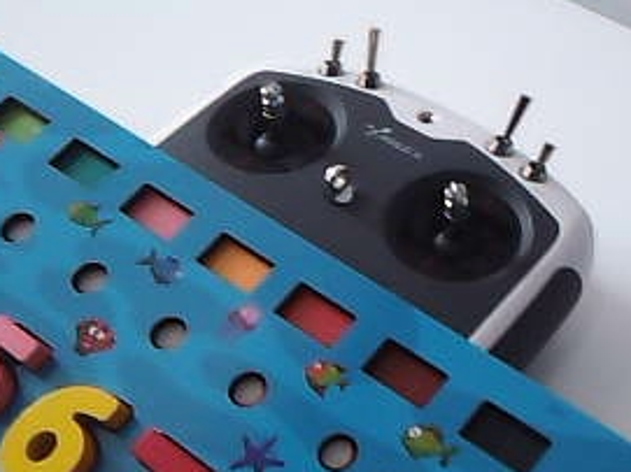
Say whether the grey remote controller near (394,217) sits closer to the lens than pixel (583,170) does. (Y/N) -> Y
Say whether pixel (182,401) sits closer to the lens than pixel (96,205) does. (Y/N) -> Y
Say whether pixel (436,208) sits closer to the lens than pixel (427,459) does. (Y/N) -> N
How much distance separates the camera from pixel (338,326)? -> 34.5 centimetres
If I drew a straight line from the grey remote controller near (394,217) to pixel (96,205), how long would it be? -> 10.7 centimetres
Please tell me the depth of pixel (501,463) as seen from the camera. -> 30.6 centimetres
